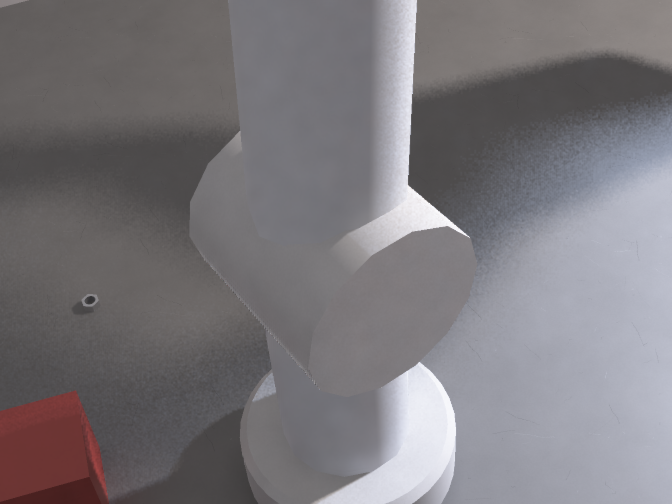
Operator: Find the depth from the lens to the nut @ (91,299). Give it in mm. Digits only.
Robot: 634
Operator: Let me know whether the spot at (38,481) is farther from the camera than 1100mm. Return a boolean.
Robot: False
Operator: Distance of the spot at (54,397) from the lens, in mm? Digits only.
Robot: 523
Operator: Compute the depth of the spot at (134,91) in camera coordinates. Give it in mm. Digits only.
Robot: 775
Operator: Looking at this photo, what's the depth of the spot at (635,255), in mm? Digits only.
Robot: 633
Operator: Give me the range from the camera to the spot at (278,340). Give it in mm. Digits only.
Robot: 417
